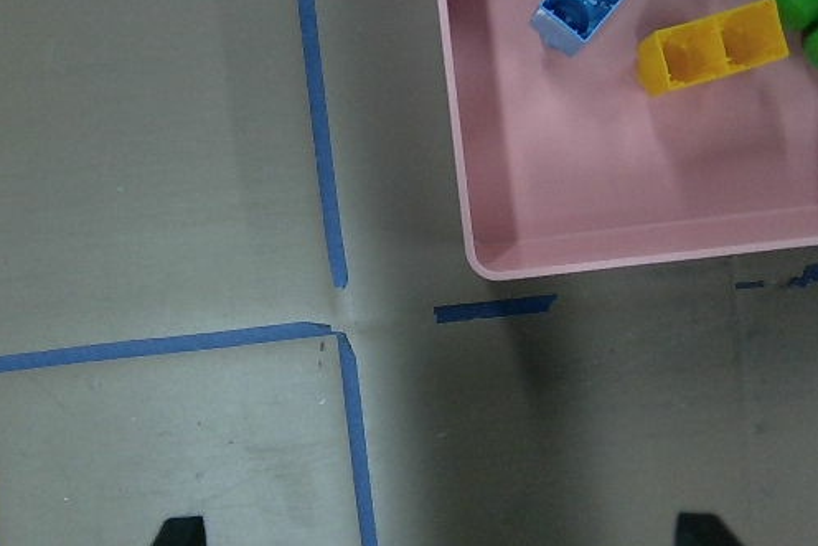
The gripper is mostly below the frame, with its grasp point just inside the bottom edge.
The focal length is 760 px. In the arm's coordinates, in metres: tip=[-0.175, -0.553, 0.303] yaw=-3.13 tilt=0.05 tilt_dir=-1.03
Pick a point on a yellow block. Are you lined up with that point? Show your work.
Yellow block: at (734, 40)
Spot straight below the gripper: (418, 310)
Offset right in the image ≈ 0.174 m
Offset up in the image ≈ 0.154 m
Image right, in the arm's axes = (cos(yaw), sin(yaw)) = (cos(-3.13), sin(-3.13)) = (-1.000, -0.012)
Image up, in the arm's axes = (-sin(yaw), cos(yaw)) = (0.012, -1.000)
Move = offset right * image right + offset up * image up = 0.174 * (-1.000, -0.012) + 0.154 * (0.012, -1.000) = (-0.172, -0.156) m
New position = tip + move = (-0.175, -0.553) + (-0.172, -0.156) = (-0.347, -0.709) m
Distance to move = sqrt((-0.172)^2 + (-0.156)^2) = 0.232 m
Lined up (within 0.02 m)? 0.232 >= 0.02, so no
